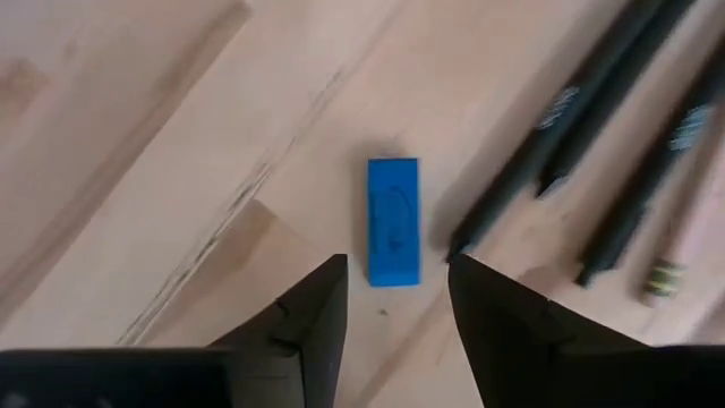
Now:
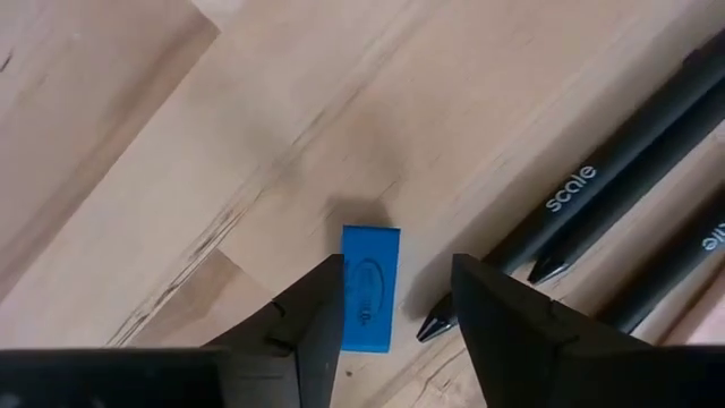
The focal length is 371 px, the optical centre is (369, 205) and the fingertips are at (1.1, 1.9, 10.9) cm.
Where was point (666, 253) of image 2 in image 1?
[648, 160]
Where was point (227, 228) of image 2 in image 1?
[263, 177]
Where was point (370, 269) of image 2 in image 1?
[395, 196]
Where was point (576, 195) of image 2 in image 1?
[563, 113]
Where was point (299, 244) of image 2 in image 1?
[330, 184]
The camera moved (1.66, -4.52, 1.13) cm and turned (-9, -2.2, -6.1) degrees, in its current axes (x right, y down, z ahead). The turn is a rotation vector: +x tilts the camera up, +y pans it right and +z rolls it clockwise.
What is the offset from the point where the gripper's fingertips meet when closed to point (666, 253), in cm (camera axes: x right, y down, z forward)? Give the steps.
In image 1: (648, 160)
Lens distortion: small
With the camera's turn undone = (648, 160) rotated by (9, 2.2, 6.1) degrees = (685, 130)
Disparity in y = 130 - 253 = -123 px
Pixels from centre = 130 - 205 = -75 px
Depth = (focal length * move down - pixels from centre * move ahead) / disparity = (371 * (-4.52) - (-75) * 1.13) / (-123) = (-1676.92 - (-84.75)) / (-123) = -1592.17 / (-123) = 12.9 cm
Right of the camera ~ 10.5 cm
Down from the camera ~ 1.7 cm
From the fingertips = (right, down, depth) - fingertips = (10.5, 1.7, 12.9) - (1.1, 1.9, 10.9) = (9.4, -0.2, 2.0) cm
Would closing now pinch that exact spot? no
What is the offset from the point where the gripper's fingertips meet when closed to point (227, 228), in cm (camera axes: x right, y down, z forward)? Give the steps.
In image 1: (263, 177)
Lens distortion: small
With the camera's turn undone = (263, 177) rotated by (9, 2.2, 6.1) degrees = (282, 107)
Disparity in y = 107 - 228 = -121 px
Pixels from centre = 107 - 205 = -98 px
Depth = (focal length * move down - pixels from centre * move ahead) / disparity = (371 * (-4.52) - (-98) * 1.13) / (-121) = (-1676.92 - (-110.74)) / (-121) = -1566.18 / (-121) = 12.9 cm
Right of the camera = (x - centre x) * depth / focal length = (227 - 369) * 12.9 / 371 = -4.9 cm
Down from the camera = (y - centre y) * depth / focal length = (228 - 205) * 12.9 / 371 = 0.8 cm
From the fingertips = (right, down, depth) - fingertips = (-4.9, 0.8, 12.9) - (1.1, 1.9, 10.9) = (-6.0, -1.1, 2.0) cm
Would closing now pinch that exact spot? no
